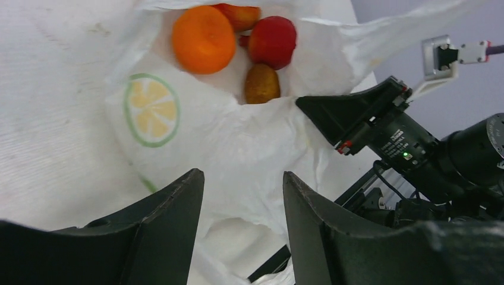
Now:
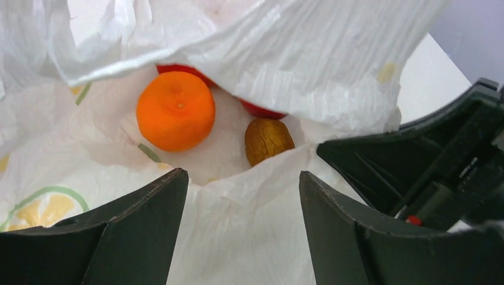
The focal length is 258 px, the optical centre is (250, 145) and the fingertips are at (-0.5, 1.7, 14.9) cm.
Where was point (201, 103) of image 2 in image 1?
[226, 40]
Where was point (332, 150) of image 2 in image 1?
[306, 102]
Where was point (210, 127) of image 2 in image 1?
[228, 62]
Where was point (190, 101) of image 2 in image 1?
[220, 35]
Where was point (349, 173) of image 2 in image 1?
[314, 117]
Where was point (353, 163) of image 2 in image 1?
[318, 111]
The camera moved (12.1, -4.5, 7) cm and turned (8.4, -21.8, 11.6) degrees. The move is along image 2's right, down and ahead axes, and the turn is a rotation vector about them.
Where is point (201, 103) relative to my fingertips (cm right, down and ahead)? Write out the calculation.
In image 1: (226, 40)
Lens distortion: small
With the camera's turn undone = (226, 40) rotated by (-8.4, 21.8, -11.6) degrees = (308, 77)
Disparity in x = 308 - 201 = 107 px
Pixels from centre = 308 - 250 = 58 px
Depth = (focal length · move right - pixels from centre · move ahead) / disparity = (258 · 12.1 - 58 · 7) / 107 = (3121.8 - 406) / 107 = 2715.8 / 107 = 25.4 cm
Right of the camera = (x - centre x) · depth / focal length = (201 - 250) · 25.4 / 258 = -4.8 cm
Down from the camera = (y - centre y) · depth / focal length = (103 - 145) · 25.4 / 258 = -4.1 cm
From the fingertips = (right, down, depth) - fingertips = (-4.8, -4.1, 25.4) - (-0.5, 1.7, 14.9) = (-4.3, -5.8, 10.5) cm
Is that point where the fingertips would close? no
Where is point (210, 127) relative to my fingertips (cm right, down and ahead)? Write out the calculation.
In image 1: (228, 62)
Lens distortion: small
With the camera's turn undone = (228, 62) rotated by (-8.4, 21.8, -11.6) degrees = (314, 97)
Disparity in x = 314 - 210 = 104 px
Pixels from centre = 314 - 250 = 64 px
Depth = (focal length · move right - pixels from centre · move ahead) / disparity = (258 · 12.1 - 64 · 7) / 104 = (3121.8 - 448) / 104 = 2673.8 / 104 = 25.7 cm
Right of the camera = (x - centre x) · depth / focal length = (210 - 250) · 25.7 / 258 = -4.0 cm
Down from the camera = (y - centre y) · depth / focal length = (127 - 145) · 25.7 / 258 = -1.8 cm
From the fingertips = (right, down, depth) - fingertips = (-4.0, -1.8, 25.7) - (-0.5, 1.7, 14.9) = (-3.5, -3.5, 10.8) cm
Is that point where the fingertips would close? no
